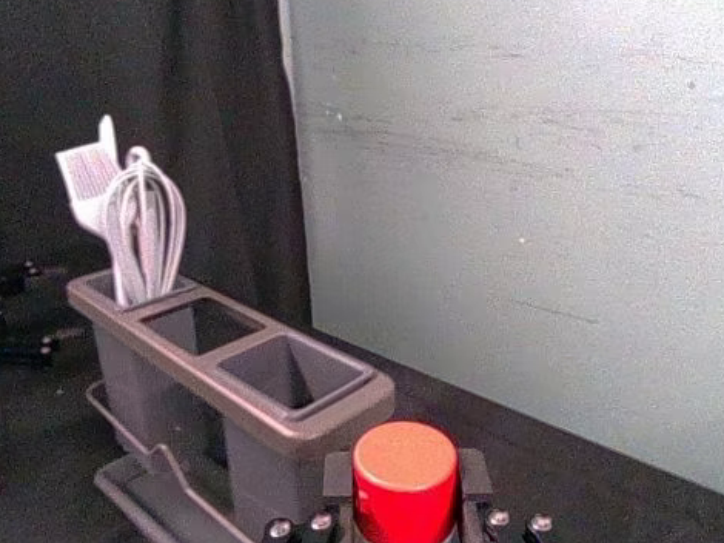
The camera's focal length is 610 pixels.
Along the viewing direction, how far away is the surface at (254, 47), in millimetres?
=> Somewhere near 929 mm.
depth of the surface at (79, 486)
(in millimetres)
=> About 449 mm.
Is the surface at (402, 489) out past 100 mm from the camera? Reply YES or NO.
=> YES
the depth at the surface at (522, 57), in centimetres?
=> Around 72.5 cm.
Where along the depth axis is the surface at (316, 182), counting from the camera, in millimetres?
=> It's 1028 mm away.
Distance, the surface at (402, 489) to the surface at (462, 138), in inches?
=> It's about 28.5 in.
